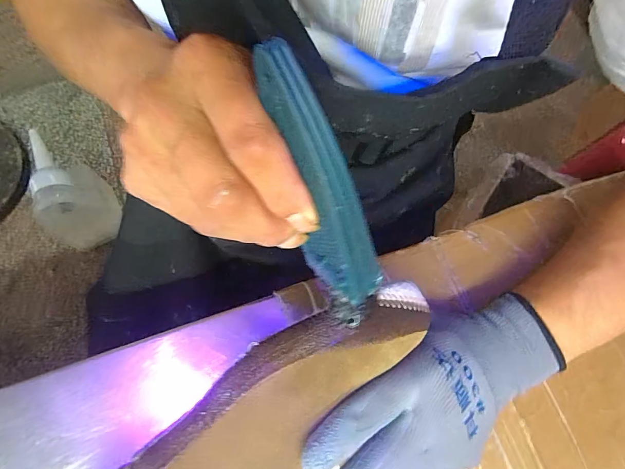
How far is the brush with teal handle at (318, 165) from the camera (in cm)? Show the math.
Endpoints: (274, 38), (358, 325)
Actual span ~ 13.2 cm
Span in the image = sqrt((358 - 274)**2 + (325 - 38)**2) = 299 px
Focal length ~ 360 px
Distance = focal length * actual span / span in the image = 360 * 13.2 / 299 = 15.9 cm
